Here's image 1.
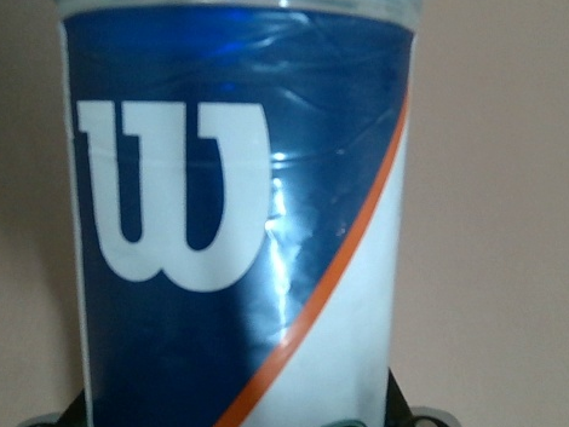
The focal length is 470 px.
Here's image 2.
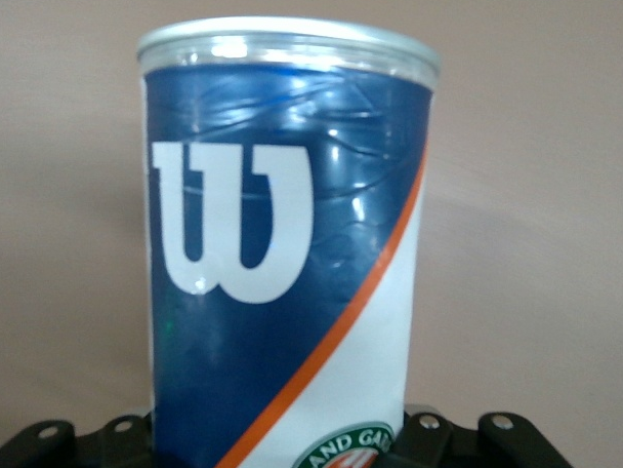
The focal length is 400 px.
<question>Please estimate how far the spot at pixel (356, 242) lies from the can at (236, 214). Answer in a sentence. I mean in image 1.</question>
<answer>The real-world distance between the spot at pixel (356, 242) and the can at (236, 214) is approximately 1.0 inches.</answer>
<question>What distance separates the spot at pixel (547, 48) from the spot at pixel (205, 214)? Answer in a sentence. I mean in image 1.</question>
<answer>A straight line from the spot at pixel (547, 48) to the spot at pixel (205, 214) would be 8.8 inches long.</answer>
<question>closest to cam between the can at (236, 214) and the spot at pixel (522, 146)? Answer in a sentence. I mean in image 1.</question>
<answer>Looking at the can at (236, 214) and the spot at pixel (522, 146), what sits nearer the lens is the can at (236, 214).</answer>
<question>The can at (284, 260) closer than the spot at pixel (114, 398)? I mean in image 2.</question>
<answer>Yes.</answer>
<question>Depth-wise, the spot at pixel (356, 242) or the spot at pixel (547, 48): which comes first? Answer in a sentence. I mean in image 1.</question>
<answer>Comparing the spot at pixel (356, 242) and the spot at pixel (547, 48), the smaller distance from the camera belongs to the spot at pixel (356, 242).</answer>
